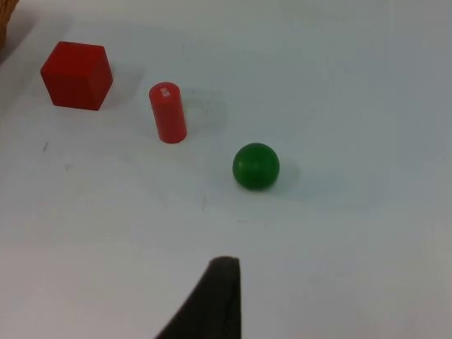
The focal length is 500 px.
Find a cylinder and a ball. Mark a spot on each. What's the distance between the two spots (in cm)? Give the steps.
Cylinder: at (167, 113), depth ≈ 47.7 cm
Ball: at (255, 166), depth ≈ 45.1 cm
Difference in the image plane ≈ 9.7 cm
Depth difference = 47.7 - 45.1 = 2.6 cm
Total distance = sqrt(difference in the image plane^2 + depth difference^2) = sqrt(9.7^2 + 2.6^2) = 10.0 cm
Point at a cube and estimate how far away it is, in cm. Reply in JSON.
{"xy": [76, 76], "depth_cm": 50.4}
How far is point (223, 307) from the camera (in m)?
0.089
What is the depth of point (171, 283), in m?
0.412
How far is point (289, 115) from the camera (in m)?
0.537
